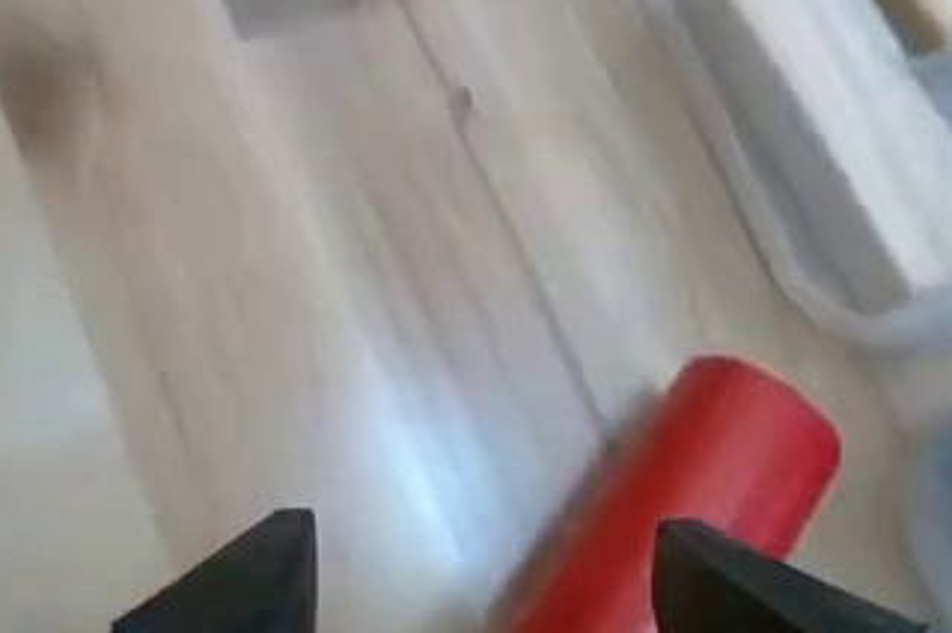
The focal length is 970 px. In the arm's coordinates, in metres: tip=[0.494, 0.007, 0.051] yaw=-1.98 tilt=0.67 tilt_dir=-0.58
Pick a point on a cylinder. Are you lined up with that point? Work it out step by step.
Cylinder: pixel (691, 468)
Spot straight below the gripper: (430, 591)
Error right in the image ≈ 0.034 m
Error up in the image ≈ 0.016 m
Image right, in the arm's axes = (cos(yaw), sin(yaw)) = (cos(-1.98), sin(-1.98)) = (-0.398, -0.917)
Image up, in the arm's axes = (-sin(yaw), cos(yaw)) = (0.917, -0.398)
Move = error right * image right + error up * image up = 0.034 * (-0.398, -0.917) + 0.016 * (0.917, -0.398) = (0.001, -0.038) m
Target = tip + move = (0.494, 0.007) + (0.001, -0.038) = (0.495, -0.031) m
Length of the move = sqrt(0.001^2 + (-0.038)^2) = 0.038 m
Lined up (within 0.02 m)? 0.038 >= 0.02, so no
